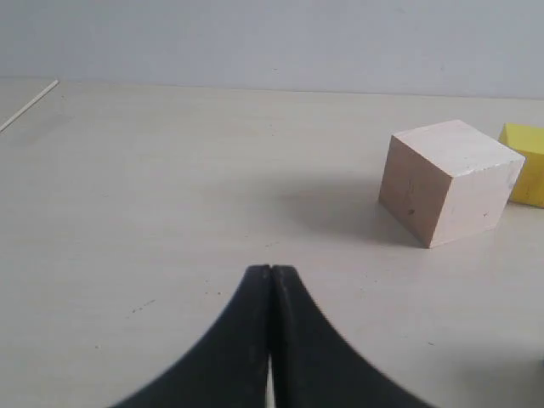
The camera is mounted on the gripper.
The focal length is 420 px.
Q: Quick check: width of the large cube, in cm?
A: 11.7 centimeters
